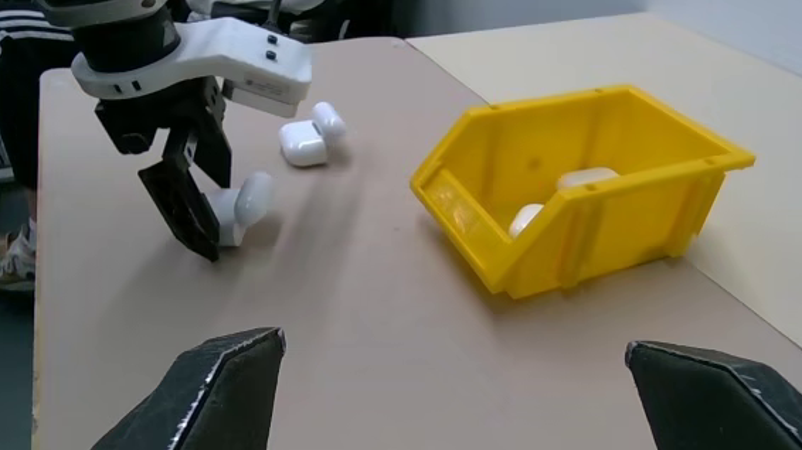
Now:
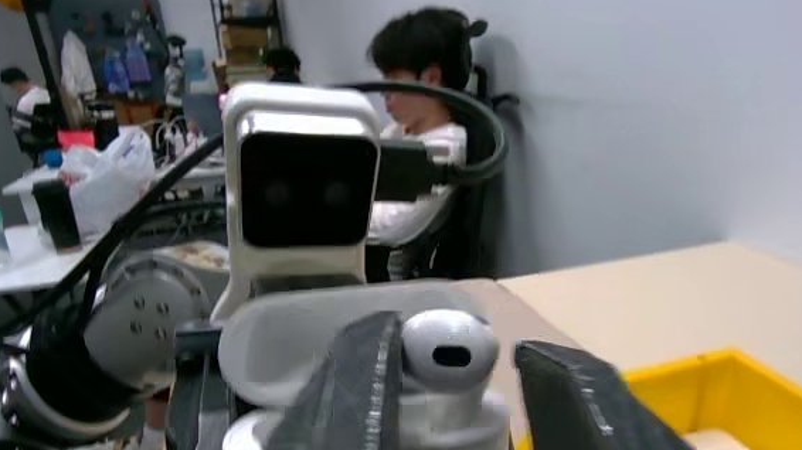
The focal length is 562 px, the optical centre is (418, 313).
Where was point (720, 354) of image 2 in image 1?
[616, 88]
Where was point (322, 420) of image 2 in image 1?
on the gripper
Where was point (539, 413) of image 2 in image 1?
on the gripper
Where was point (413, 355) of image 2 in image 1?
moved
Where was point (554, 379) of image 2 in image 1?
on the gripper
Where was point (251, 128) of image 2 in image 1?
out of view
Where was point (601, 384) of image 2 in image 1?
on the gripper
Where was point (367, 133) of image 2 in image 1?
out of view
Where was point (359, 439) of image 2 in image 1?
on the gripper
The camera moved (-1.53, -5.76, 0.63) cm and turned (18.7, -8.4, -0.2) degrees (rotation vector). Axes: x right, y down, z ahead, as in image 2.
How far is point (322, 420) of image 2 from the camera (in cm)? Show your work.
Same point in image 1: it moves with the camera, so can't triangulate
Depth ≈ 6.5 cm
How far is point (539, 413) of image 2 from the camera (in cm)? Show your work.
Same point in image 1: it moves with the camera, so can't triangulate
Depth ≈ 8.8 cm
